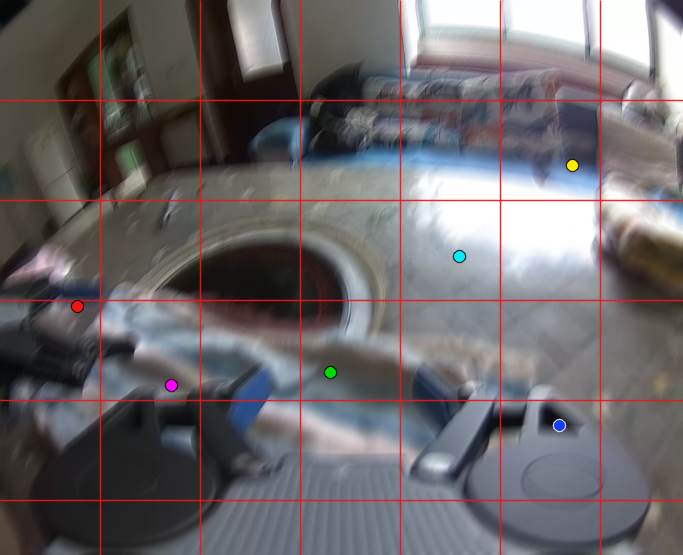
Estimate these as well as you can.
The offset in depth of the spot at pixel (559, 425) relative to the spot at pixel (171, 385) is -5.8 inches.
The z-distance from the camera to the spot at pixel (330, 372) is 8.2 inches.
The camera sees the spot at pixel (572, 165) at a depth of 48.0 inches.
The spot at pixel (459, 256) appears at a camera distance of 11.6 inches.
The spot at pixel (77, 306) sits 13.3 inches from the camera.
